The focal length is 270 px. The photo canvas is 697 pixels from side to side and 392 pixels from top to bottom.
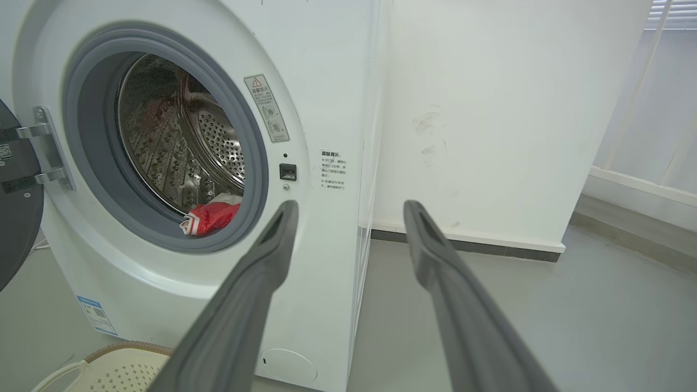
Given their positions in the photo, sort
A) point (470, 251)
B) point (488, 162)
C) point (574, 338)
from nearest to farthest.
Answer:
point (574, 338) → point (488, 162) → point (470, 251)

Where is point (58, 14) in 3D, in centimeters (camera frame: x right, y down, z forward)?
(-38.2, -23.5, 32.9)

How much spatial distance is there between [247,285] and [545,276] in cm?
110.8

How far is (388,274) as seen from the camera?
0.891 metres

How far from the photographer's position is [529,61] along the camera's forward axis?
0.746 meters

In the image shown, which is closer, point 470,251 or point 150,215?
point 150,215

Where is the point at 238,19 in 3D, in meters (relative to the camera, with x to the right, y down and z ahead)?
(-0.113, -0.181, 0.278)

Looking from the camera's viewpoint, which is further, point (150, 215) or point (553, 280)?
point (553, 280)

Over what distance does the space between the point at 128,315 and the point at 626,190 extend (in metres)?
1.925

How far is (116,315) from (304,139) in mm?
599

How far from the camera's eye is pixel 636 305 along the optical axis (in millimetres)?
771

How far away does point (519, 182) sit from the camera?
0.875m

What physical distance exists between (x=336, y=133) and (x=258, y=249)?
0.784ft

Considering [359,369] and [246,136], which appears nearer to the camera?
[246,136]

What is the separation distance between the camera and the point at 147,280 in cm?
48.6

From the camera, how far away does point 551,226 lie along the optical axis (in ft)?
2.987

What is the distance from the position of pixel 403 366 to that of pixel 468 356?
66.5 centimetres

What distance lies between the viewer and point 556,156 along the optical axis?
0.826 metres

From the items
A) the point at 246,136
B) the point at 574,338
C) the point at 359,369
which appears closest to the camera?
the point at 246,136

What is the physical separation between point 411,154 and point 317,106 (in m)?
0.669

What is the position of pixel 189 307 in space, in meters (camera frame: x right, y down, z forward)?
(-0.291, 0.214, 0.491)

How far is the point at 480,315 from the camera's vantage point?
0.216 feet

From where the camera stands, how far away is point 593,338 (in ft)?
2.206
